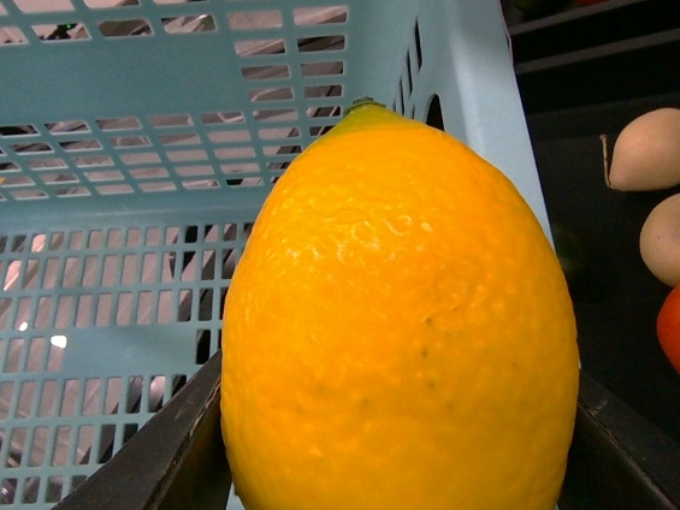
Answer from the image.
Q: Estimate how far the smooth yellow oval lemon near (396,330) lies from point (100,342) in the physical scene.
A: 29.0 cm
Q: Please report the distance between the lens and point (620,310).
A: 43.7 cm
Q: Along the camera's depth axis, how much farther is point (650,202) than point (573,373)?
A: 41.6 cm
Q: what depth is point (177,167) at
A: 32.3 cm
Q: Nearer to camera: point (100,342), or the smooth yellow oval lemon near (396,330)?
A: the smooth yellow oval lemon near (396,330)
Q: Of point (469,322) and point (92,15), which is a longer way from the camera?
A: point (92,15)
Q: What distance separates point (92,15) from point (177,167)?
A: 12.6 cm
